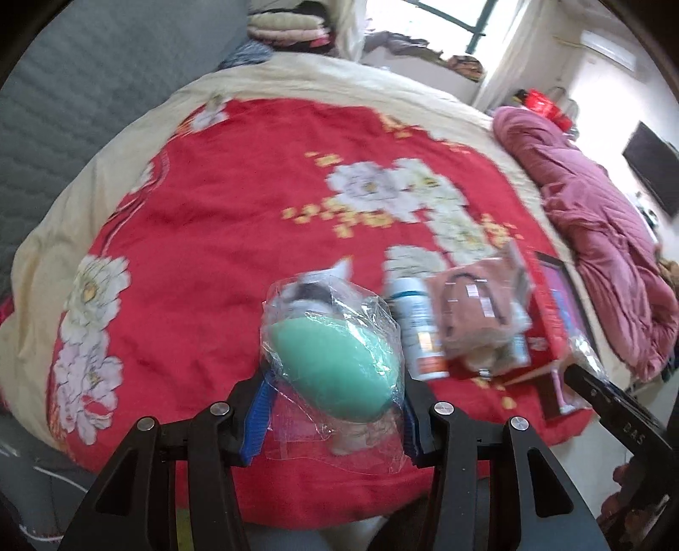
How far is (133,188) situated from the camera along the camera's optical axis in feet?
0.986

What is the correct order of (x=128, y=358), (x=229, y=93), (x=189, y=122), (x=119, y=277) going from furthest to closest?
(x=229, y=93), (x=189, y=122), (x=119, y=277), (x=128, y=358)

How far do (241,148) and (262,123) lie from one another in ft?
0.387

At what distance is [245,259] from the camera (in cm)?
27.4

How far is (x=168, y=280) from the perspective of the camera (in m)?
0.240

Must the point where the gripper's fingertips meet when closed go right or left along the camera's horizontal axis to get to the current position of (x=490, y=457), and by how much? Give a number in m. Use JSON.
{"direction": "right", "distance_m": 0.050}

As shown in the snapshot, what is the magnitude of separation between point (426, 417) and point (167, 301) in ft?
0.834

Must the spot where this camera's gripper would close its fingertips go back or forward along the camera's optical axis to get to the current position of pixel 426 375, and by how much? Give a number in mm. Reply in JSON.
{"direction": "forward", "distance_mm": 88}

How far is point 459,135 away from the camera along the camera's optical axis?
764 mm

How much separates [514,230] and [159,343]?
0.656m

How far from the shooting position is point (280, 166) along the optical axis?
0.387m

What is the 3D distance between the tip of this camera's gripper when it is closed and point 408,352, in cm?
12.4

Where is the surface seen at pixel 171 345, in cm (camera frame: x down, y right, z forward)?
(5.2, -15.3, 20.7)

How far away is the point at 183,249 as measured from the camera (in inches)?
10.42

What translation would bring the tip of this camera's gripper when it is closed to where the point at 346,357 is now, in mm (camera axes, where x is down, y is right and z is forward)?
(-11, 4, -41)

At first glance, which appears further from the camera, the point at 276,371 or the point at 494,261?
the point at 494,261

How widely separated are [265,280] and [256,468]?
18.2 centimetres

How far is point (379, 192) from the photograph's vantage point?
41.2cm

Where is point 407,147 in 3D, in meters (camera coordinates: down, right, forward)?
(-0.334, 0.170, 0.530)

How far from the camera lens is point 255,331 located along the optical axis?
0.235 meters

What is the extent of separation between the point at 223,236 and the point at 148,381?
18.3 cm

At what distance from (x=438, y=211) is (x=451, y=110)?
1.050m

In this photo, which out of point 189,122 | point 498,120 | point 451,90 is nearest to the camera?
point 189,122

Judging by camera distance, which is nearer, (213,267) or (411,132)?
(213,267)

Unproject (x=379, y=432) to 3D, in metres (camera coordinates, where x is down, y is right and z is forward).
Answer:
(0.059, 0.018, 0.096)

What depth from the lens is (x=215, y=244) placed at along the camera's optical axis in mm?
277

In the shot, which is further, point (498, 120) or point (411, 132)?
point (498, 120)
